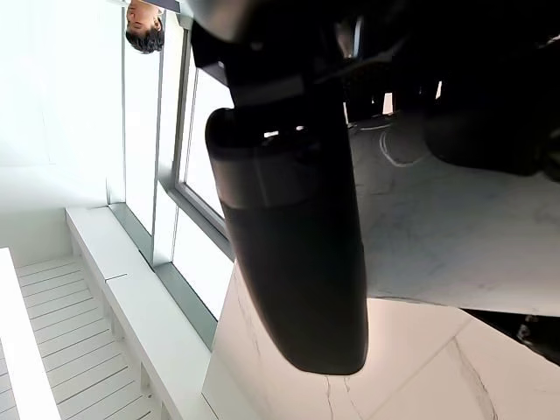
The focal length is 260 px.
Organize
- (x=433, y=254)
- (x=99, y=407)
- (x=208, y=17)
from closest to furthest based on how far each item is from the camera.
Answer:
(x=208, y=17) → (x=433, y=254) → (x=99, y=407)

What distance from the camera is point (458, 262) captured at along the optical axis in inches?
2.66

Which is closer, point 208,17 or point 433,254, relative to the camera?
point 208,17

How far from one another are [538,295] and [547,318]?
2.2 centimetres

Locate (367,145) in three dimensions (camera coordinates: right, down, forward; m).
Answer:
(0.021, -0.017, 0.067)

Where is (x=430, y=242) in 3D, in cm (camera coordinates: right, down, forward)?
(3.6, 0.8, 6.6)

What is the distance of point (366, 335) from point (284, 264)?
0.116ft

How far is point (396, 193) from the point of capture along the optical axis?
6.4 centimetres

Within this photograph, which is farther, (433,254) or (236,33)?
(433,254)

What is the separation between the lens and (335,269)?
0.06 m

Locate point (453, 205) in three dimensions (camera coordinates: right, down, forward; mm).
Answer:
(38, -2, 60)

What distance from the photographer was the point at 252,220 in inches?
2.26

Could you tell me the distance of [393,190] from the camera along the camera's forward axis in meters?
0.06

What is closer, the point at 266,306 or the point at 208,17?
the point at 208,17

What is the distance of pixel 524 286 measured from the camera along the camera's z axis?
2.56 inches

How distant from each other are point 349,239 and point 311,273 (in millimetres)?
12

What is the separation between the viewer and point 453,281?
0.234 ft

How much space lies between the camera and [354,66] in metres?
0.05

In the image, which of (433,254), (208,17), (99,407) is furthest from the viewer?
(99,407)

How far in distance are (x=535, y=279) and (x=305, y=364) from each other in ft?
0.21

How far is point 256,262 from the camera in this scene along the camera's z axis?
64 millimetres

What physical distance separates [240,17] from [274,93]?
0.55 inches
